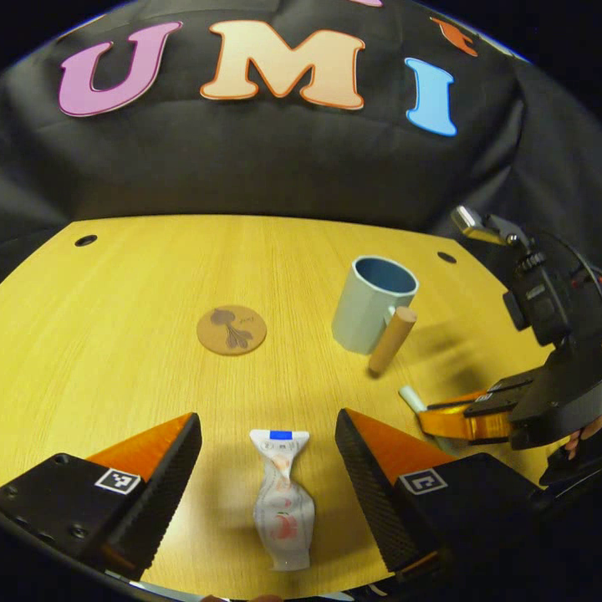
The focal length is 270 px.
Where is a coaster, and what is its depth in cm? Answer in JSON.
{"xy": [231, 329], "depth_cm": 29.3}
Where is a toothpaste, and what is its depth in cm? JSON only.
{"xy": [282, 502], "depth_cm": 13.3}
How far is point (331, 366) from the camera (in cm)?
26.4
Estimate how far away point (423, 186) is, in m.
0.54
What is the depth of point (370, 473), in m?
0.08
